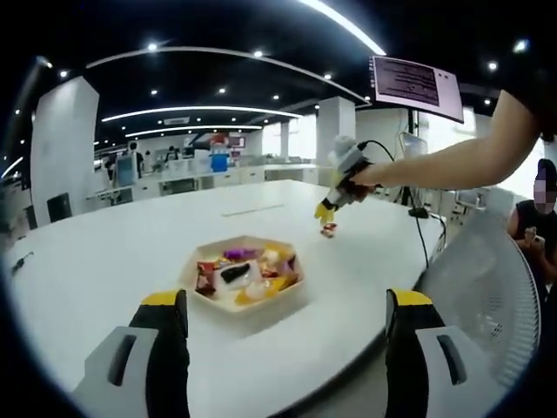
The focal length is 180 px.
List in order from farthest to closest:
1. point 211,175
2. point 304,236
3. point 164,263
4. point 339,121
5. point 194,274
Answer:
point 339,121 > point 211,175 > point 304,236 > point 164,263 > point 194,274

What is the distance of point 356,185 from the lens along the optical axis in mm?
371

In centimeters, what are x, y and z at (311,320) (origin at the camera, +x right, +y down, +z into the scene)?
(3.3, 14.4, 21.1)

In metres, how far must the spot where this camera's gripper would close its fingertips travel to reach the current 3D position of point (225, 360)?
0.131

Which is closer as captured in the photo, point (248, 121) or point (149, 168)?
point (149, 168)

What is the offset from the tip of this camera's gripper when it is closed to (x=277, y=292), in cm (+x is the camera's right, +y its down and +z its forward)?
(-0.9, 5.5, 10.2)

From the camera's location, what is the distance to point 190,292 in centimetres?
21.9

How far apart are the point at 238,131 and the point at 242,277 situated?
5.939 metres

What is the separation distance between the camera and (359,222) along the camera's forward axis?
56.5 cm

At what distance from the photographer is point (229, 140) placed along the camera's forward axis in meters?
5.015

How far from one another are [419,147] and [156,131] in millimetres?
6694

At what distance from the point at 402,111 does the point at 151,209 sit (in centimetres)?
513.0

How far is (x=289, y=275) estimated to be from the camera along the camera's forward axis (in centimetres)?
25.8

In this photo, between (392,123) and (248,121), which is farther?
(248,121)

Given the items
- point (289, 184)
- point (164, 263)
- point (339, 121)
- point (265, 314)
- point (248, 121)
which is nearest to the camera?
point (265, 314)

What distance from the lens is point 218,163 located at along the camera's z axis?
2477 mm

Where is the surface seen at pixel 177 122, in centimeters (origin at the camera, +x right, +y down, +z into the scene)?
(-346.6, -286.3, 467.3)

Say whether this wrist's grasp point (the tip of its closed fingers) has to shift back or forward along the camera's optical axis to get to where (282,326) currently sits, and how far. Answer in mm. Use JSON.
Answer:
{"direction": "forward", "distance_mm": 78}

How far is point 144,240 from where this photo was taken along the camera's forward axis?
0.403 metres

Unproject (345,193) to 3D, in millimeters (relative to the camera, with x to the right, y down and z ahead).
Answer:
(125, -38, 375)

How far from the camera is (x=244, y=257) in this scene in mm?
332

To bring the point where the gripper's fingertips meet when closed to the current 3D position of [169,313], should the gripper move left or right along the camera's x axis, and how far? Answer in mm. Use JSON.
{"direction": "left", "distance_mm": 55}

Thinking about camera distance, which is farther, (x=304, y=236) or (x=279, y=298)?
(x=304, y=236)

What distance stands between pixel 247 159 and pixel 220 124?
7.090ft

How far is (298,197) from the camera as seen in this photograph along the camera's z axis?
0.902m

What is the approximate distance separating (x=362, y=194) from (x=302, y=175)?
2.879 metres

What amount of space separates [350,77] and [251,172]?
284.2 centimetres
